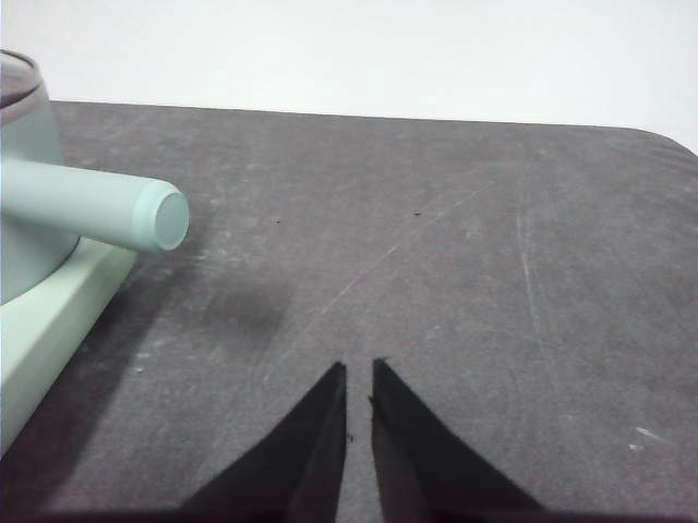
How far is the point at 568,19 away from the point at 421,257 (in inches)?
17.80

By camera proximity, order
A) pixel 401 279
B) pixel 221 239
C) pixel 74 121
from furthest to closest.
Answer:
pixel 74 121 → pixel 221 239 → pixel 401 279

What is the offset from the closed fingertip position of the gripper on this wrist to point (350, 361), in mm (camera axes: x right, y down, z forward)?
(-5, 31, 171)

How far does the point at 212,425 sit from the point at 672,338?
29.4cm

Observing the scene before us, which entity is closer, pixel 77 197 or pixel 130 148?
pixel 77 197

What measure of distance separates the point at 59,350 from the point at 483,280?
27.5 cm

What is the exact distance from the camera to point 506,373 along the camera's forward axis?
0.958 feet

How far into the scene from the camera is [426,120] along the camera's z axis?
699 mm

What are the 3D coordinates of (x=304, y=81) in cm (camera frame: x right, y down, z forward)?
(-7.3, -24.7, 68.0)

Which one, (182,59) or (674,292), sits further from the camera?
(182,59)

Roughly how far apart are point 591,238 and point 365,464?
307 millimetres

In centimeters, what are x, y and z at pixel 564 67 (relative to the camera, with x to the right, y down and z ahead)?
(27.9, -26.1, 66.8)

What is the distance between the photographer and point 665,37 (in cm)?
64.6

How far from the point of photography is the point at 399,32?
64.8 cm

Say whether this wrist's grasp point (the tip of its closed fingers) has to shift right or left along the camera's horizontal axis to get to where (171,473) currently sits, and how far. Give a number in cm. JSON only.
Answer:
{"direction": "left", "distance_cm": 8.7}

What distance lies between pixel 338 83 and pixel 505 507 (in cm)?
67.8

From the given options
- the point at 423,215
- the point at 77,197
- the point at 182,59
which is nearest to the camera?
the point at 77,197

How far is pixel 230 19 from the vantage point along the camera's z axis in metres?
0.640

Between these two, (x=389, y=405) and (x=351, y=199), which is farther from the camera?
(x=351, y=199)

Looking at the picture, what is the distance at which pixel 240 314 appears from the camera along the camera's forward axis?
1.065 feet

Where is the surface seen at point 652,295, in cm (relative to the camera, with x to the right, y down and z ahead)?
(21.8, 2.7, 36.6)

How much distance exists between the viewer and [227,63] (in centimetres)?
66.8

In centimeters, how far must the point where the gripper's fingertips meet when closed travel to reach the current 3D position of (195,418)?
16.4

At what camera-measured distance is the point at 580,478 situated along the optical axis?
237mm

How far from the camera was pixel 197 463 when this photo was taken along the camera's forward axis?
0.764 ft

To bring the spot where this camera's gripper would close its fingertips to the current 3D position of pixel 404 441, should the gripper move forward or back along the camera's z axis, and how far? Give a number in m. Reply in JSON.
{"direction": "back", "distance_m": 0.041}

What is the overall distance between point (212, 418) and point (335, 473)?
174 millimetres
